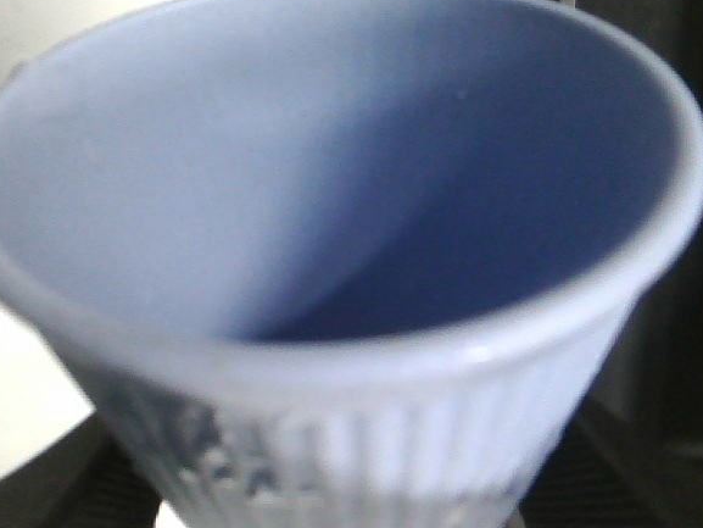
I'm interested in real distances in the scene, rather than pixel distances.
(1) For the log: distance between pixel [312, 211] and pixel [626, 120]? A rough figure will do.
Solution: 65mm.
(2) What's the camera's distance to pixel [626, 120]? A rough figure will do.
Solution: 76mm.
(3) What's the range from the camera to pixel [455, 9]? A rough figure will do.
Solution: 96mm.
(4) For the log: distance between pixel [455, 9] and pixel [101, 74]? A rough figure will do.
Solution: 56mm.
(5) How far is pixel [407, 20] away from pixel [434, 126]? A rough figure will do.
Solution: 19mm.
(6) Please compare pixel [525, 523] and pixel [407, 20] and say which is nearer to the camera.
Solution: Pixel [525, 523].
